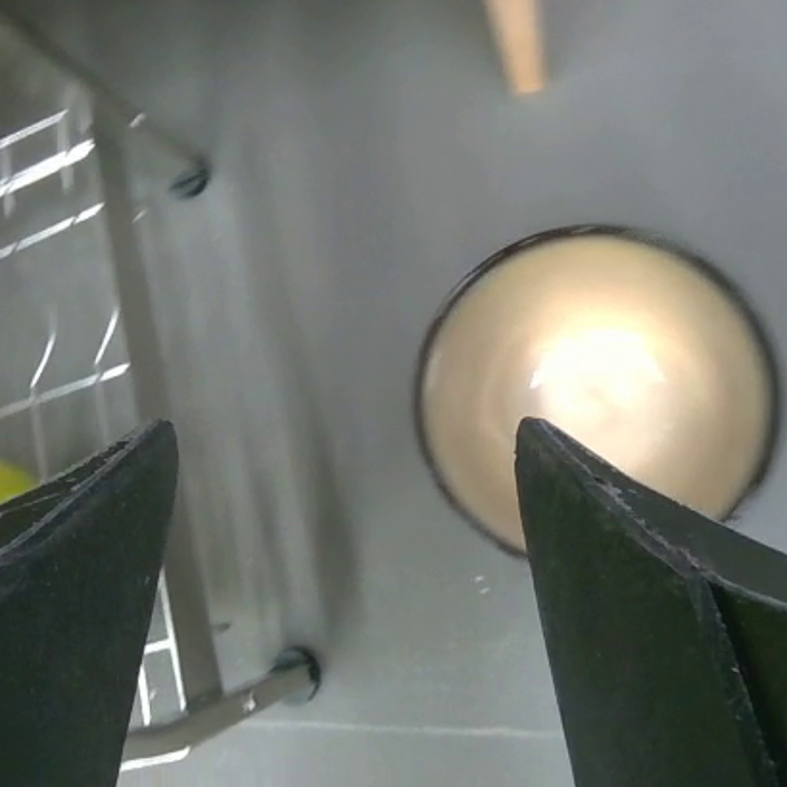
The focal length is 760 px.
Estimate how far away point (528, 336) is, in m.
0.279
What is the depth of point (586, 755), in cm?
10.4
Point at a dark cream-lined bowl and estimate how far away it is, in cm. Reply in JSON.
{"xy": [597, 331], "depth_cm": 27.6}
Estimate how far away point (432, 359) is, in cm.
28.2
